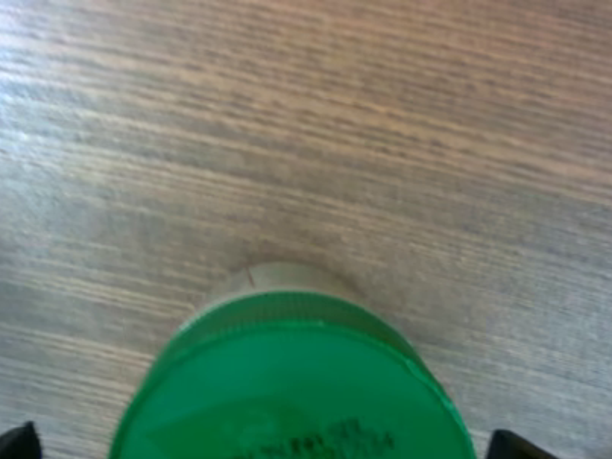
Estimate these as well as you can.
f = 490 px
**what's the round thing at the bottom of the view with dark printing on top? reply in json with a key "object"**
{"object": "container with a green lid"}

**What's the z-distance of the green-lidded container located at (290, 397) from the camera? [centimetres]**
8.2

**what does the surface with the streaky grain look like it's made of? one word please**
wood

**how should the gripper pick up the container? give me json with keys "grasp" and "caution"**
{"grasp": "center over it and close the fingers on opposite sides", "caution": "grip gently and keep it upright in case the lid is loose"}

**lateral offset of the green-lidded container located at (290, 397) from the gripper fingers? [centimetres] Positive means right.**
+0.5

